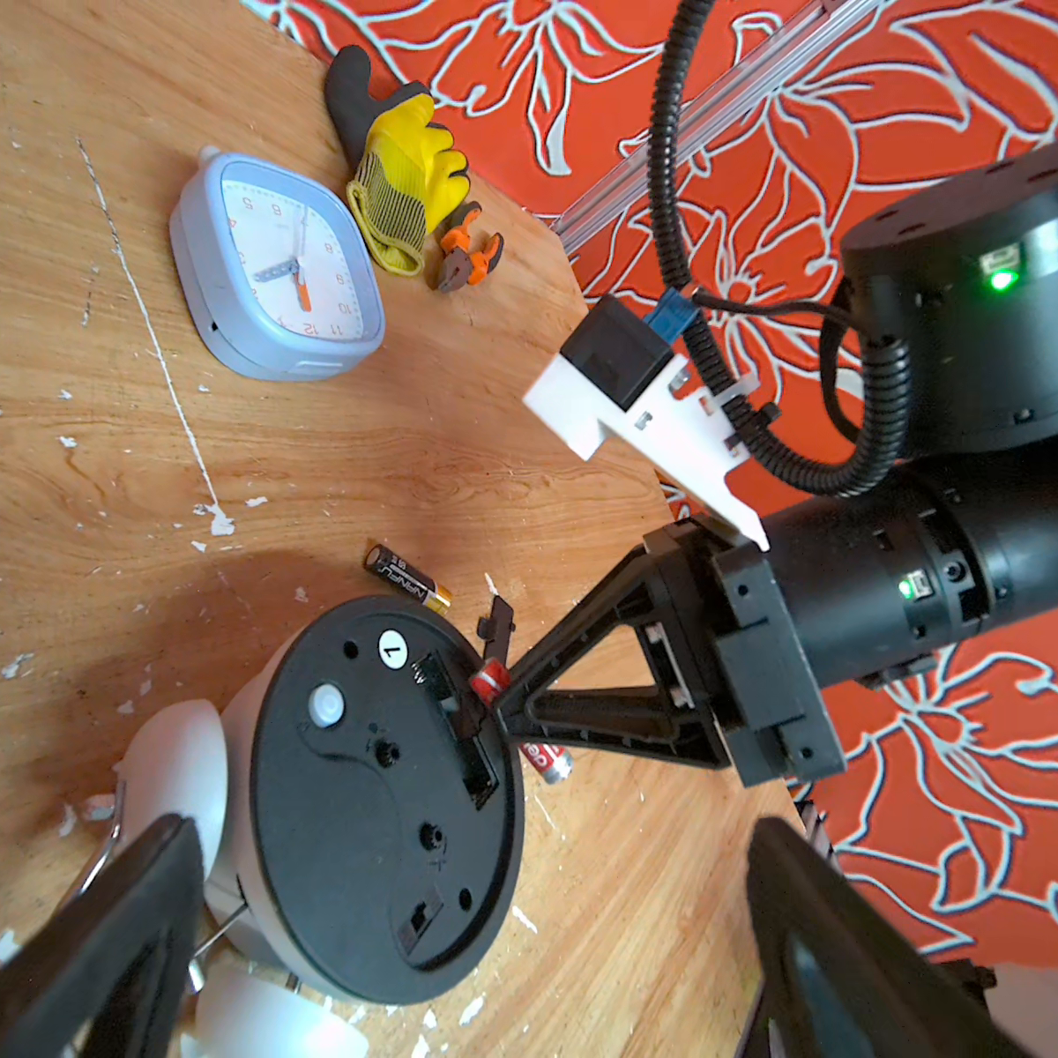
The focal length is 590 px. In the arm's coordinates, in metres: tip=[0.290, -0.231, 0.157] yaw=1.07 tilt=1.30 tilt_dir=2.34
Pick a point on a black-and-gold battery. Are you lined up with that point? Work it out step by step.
Black-and-gold battery: pixel (387, 563)
Spot straight below the gripper: (126, 932)
Gap right in the picture ~ 0.062 m
Gap up in the picture ~ 0.145 m
Picture right, in the arm's axes = (cos(yaw), sin(yaw)) = (cos(1.07), sin(1.07)) = (0.480, 0.877)
Picture up, in the arm's axes = (-sin(yaw), cos(yaw)) = (-0.877, 0.480)
Move = gap right * picture right + gap up * picture up = 0.062 * (0.480, 0.877) + 0.145 * (-0.877, 0.480) = (-0.097, 0.124) m
Target = tip + move = (0.290, -0.231) + (-0.097, 0.124) = (0.193, -0.107) m
Length of the move = sqrt((-0.097)**2 + 0.124**2) = 0.157 m
Lined up (within 0.02 m)? 0.157 >= 0.02, so no
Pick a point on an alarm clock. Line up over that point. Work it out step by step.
Alarm clock: pixel (270, 251)
Spot straight below the gripper: (126, 932)
Gap right in the picture ~ -0.046 m (measured parallel to the ground, though from here the point appears right of the landing spot)
Gap up in the picture ~ 0.237 m
Picture right, in the arm's axes = (cos(yaw), sin(yaw)) = (cos(1.07), sin(1.07)) = (0.480, 0.877)
Picture up, in the arm's axes = (-sin(yaw), cos(yaw)) = (-0.877, 0.480)
Move = gap right * picture right + gap up * picture up = -0.046 * (0.480, 0.877) + 0.237 * (-0.877, 0.480) = (-0.230, 0.073) m
Target = tip + move = (0.290, -0.231) + (-0.230, 0.073) = (0.060, -0.158) m
Length of the move = sqrt((-0.230)**2 + 0.073**2) = 0.241 m
Lined up before the move (within 0.02 m)? 0.241 >= 0.02, so no
